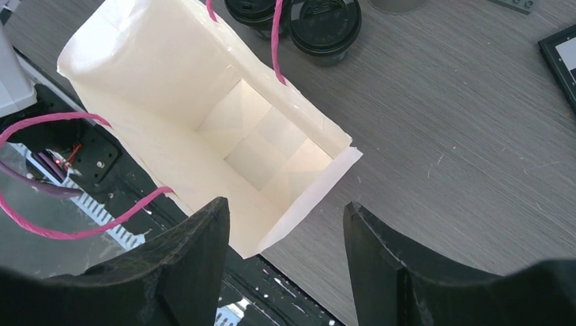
**Need depth of the spot at 208,287 from the camera. Answer in millimeters. Just the number.**
112

**Which object, the spot at 220,234 or the spot at 382,211, has more distance to the camera?**
spot at 382,211

**Estimate the camera's range to the spot at 2,57. Answer in millimeters. Just the number.**
375

**Could you estimate how far the spot at 436,69 is from the camera, in millimeters? Just the number.**
479

**Camera distance of the spot at 232,301, in millimeters? Just the number.**
508

**Can you tell how far the spot at 203,315 is from the camera, in millimeters? Just the number.**
107

**Judging from the image, how far is the spot at 2,57 from the spot at 436,69, in millimeters? Just the number.**
534

